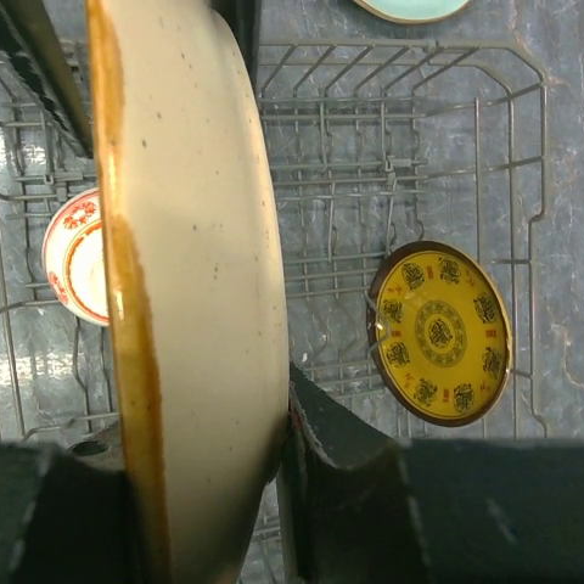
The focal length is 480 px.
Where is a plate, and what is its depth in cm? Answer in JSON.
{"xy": [439, 335], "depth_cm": 39.3}
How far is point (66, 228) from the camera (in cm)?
33.3
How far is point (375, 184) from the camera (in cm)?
44.9
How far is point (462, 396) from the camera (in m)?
0.375
